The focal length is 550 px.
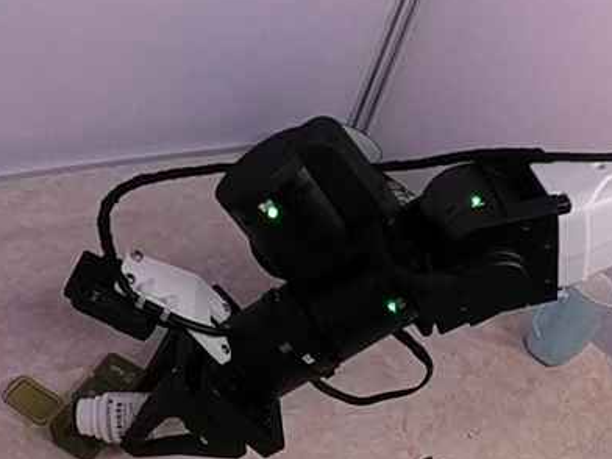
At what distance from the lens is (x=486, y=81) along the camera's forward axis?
0.813 m

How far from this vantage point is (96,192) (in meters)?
0.608

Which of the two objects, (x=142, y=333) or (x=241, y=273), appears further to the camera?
(x=241, y=273)

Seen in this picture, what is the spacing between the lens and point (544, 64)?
0.735 metres

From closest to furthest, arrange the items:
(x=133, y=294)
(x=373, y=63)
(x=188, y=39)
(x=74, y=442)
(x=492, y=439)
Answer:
(x=133, y=294) < (x=74, y=442) < (x=492, y=439) < (x=188, y=39) < (x=373, y=63)

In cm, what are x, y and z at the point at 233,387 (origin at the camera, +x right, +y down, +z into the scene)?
(-4.0, 8.6, 29.1)

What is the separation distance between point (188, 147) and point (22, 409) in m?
0.502

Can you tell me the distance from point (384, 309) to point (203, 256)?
0.341 metres

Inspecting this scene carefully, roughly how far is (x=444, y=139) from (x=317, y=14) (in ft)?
0.968

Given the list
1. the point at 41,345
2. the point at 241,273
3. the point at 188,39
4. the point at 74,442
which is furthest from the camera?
the point at 188,39

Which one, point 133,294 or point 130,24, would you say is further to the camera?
point 130,24

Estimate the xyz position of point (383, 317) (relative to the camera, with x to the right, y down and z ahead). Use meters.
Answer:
(0.039, 0.045, 0.279)

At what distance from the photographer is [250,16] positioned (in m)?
0.711

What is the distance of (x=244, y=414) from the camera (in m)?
0.287

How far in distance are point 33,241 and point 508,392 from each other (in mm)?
516

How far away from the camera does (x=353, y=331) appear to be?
0.286 meters

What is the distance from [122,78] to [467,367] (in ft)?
1.731

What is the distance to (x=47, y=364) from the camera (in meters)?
0.405

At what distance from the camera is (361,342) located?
292 millimetres

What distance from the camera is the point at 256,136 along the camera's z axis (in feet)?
2.820

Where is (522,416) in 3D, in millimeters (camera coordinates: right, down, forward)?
(222, 195, 521)

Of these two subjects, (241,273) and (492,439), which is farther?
(241,273)

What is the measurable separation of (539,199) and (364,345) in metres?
0.121
